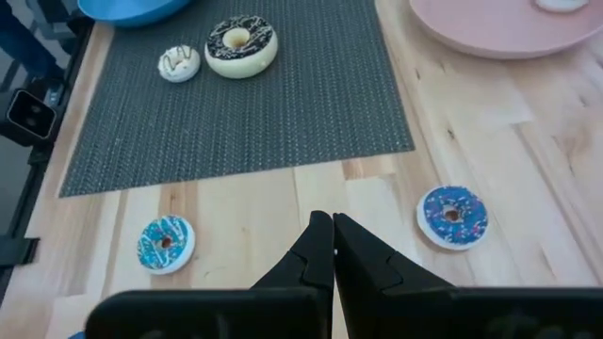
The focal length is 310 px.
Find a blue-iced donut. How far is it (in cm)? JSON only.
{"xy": [450, 208], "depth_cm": 22.9}
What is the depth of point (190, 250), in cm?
25.5
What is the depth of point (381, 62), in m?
0.326
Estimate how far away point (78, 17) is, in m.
0.452
